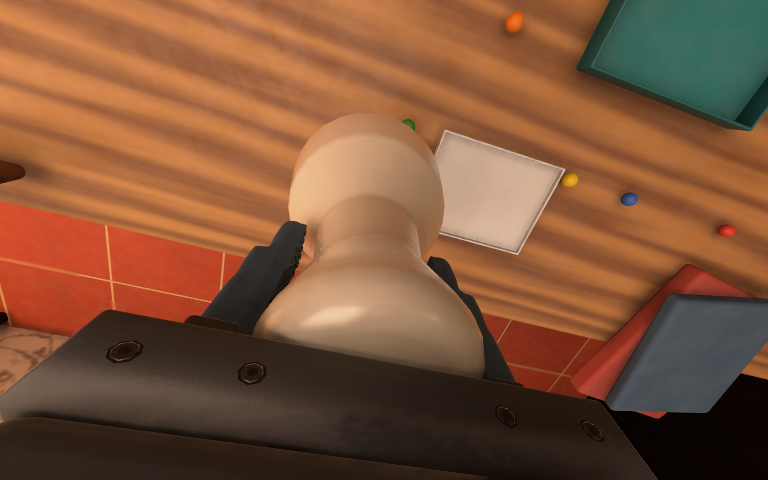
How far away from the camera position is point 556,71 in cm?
37.2

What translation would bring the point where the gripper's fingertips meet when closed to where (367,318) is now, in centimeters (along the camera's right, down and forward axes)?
(0.6, 0.8, -9.0)

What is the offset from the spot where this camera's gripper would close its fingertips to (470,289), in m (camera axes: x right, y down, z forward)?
(0.155, 0.075, 0.358)

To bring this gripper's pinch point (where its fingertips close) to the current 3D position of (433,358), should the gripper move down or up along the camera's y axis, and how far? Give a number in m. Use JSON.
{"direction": "down", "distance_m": 0.018}

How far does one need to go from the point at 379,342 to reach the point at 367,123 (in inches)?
5.75

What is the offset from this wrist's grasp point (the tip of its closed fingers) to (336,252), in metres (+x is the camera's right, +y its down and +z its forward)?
(-0.004, -0.005, -0.068)

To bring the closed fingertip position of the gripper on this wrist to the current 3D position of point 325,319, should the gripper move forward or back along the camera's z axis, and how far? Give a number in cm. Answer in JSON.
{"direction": "back", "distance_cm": 8.9}

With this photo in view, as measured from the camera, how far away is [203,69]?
1.177 feet

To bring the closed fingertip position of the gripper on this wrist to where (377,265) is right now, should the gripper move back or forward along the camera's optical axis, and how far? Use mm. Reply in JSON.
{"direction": "back", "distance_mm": 83}

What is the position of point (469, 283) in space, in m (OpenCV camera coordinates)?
(0.143, 0.073, 0.505)

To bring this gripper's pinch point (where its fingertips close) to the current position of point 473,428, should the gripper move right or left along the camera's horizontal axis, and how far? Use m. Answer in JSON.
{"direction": "right", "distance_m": 0.026}

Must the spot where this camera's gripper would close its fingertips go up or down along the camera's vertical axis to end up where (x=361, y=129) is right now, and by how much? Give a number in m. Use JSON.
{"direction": "up", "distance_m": 0.070}

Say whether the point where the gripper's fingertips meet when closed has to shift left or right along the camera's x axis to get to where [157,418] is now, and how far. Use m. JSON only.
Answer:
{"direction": "left", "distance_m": 0.023}

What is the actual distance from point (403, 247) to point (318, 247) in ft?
0.121

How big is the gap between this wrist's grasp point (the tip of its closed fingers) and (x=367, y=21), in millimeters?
320

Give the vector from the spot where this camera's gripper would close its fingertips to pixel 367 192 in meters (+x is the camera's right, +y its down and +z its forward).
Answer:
(0.002, -0.030, -0.014)

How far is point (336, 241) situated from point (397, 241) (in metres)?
0.021

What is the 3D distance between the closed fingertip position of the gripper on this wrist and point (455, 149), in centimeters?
30.3

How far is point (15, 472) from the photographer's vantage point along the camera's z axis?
3.4 centimetres

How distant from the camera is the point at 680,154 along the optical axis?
1.383ft
